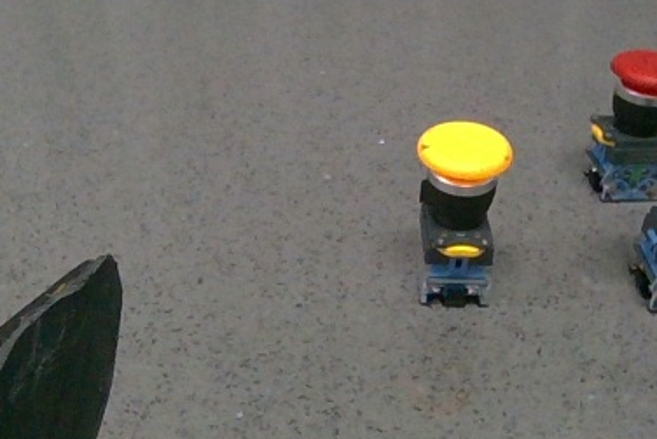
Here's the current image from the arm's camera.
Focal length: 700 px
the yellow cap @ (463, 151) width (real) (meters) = 0.037
